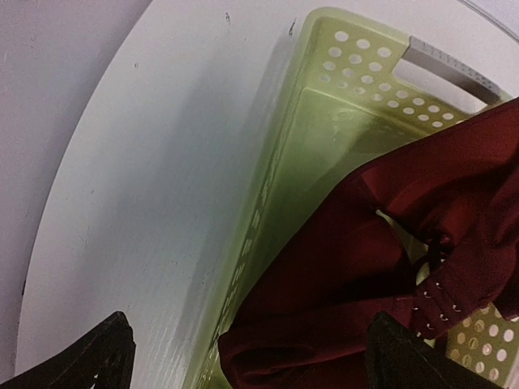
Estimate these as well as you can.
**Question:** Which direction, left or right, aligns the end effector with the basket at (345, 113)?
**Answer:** That's right.

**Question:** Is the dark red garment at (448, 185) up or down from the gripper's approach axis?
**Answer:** The gripper should go up.

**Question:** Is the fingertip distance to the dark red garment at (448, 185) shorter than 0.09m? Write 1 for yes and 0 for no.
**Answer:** 0

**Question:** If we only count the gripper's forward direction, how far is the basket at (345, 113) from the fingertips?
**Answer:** The basket at (345, 113): 16cm.

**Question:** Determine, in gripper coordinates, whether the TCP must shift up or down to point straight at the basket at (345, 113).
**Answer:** The gripper should go up.

